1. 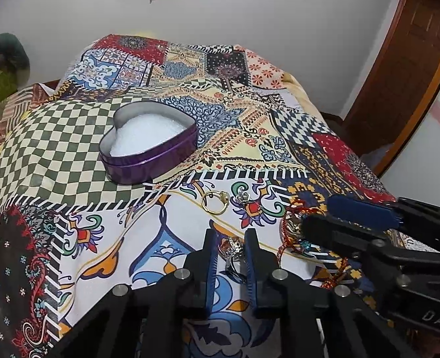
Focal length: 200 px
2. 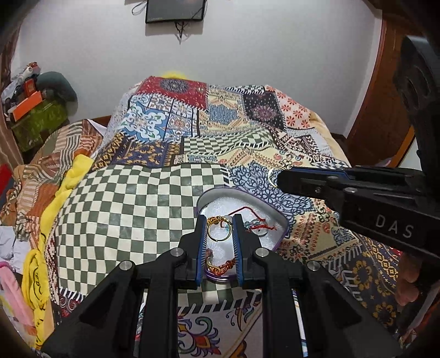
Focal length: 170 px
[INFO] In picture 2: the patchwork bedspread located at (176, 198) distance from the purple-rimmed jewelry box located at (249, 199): 89 mm
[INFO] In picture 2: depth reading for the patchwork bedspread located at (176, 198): 205 mm
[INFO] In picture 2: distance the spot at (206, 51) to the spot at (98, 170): 1211 mm
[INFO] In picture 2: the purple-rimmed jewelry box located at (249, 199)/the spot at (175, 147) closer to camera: The purple-rimmed jewelry box located at (249, 199)
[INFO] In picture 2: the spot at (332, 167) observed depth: 310 mm
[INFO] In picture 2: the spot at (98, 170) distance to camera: 211 mm
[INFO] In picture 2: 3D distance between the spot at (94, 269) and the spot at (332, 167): 438 mm
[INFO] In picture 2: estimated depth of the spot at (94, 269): 123 mm
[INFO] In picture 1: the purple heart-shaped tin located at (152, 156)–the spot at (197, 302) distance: 135 mm
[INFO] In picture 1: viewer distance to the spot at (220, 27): 1110 mm
